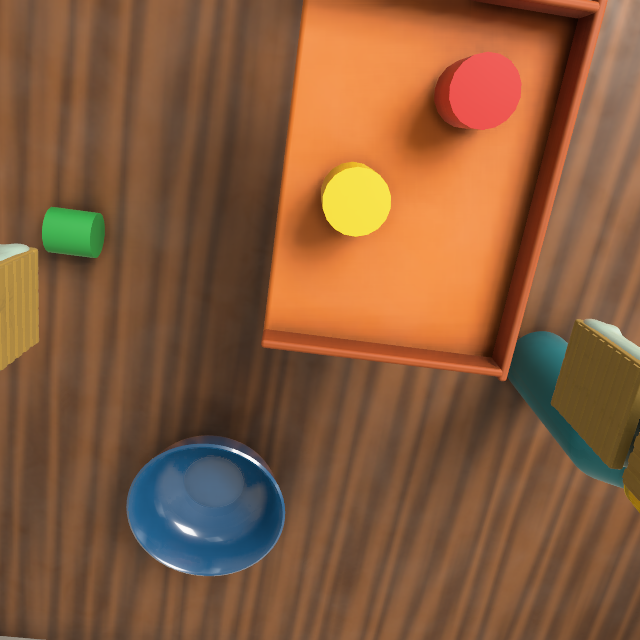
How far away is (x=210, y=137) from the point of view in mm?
441

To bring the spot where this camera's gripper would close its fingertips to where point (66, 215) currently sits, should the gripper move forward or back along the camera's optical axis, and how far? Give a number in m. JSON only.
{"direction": "forward", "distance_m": 0.231}

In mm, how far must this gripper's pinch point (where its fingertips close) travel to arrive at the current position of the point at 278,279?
142

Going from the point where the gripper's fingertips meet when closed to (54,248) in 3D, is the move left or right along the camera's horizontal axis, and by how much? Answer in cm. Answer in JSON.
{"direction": "left", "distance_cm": 19.1}

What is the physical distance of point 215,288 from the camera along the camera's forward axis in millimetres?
479

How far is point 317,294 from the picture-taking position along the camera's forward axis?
0.342 meters

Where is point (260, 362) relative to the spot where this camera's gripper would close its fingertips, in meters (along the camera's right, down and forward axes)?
(-0.046, 0.033, 0.301)

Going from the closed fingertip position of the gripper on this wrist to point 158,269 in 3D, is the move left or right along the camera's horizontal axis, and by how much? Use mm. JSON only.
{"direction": "left", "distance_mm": 125}

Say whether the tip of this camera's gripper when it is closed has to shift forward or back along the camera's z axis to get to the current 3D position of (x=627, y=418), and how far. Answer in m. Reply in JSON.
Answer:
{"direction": "back", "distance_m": 0.035}

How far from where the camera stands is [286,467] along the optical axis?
535 mm

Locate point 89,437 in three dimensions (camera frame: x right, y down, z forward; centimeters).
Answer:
(-20.2, 10.3, 52.0)

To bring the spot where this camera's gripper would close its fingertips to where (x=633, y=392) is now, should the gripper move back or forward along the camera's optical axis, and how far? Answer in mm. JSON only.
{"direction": "back", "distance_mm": 36}

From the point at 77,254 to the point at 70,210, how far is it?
3.2 cm

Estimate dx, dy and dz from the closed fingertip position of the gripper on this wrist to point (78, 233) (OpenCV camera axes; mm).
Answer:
(-170, -65, 229)

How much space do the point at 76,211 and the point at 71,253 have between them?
0.031 metres

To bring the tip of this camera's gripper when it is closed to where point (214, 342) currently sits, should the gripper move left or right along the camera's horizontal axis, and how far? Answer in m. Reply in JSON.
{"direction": "left", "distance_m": 0.084}

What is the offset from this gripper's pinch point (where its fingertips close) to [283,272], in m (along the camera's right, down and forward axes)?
(-0.017, -0.030, 0.137)

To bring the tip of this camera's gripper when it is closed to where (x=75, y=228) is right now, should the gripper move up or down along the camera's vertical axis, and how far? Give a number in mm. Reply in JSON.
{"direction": "up", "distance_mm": 69}

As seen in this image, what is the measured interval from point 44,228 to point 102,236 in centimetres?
4.3

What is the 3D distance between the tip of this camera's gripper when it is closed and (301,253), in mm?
140
